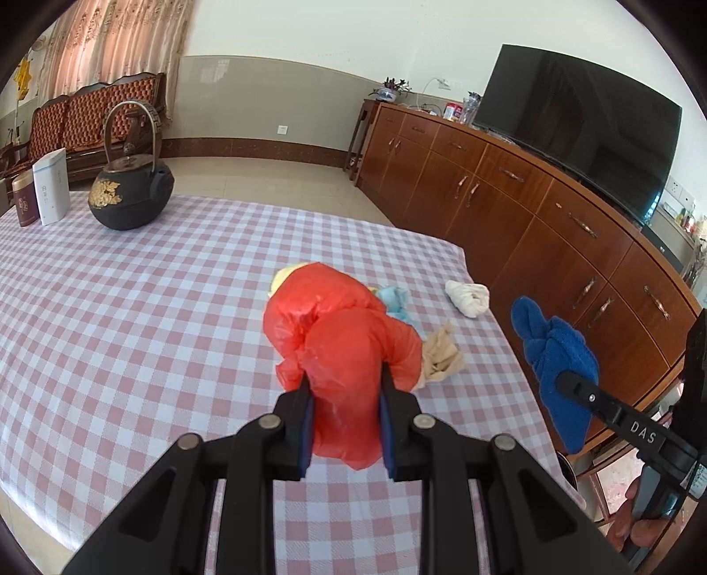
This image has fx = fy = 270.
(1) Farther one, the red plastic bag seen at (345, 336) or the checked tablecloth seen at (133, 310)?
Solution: The checked tablecloth.
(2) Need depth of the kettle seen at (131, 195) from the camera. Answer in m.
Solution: 0.253 metres.
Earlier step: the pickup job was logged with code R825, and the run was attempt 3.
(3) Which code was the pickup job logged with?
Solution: R825
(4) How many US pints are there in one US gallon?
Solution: 8 pints
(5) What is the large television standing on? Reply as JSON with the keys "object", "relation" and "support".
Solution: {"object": "television", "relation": "on", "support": "wooden cabinet"}
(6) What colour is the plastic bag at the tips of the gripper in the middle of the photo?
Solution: The plastic bag is red.
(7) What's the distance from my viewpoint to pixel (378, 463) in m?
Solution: 0.174 metres.
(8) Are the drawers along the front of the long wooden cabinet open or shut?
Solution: The cabinet's drawers are shut.
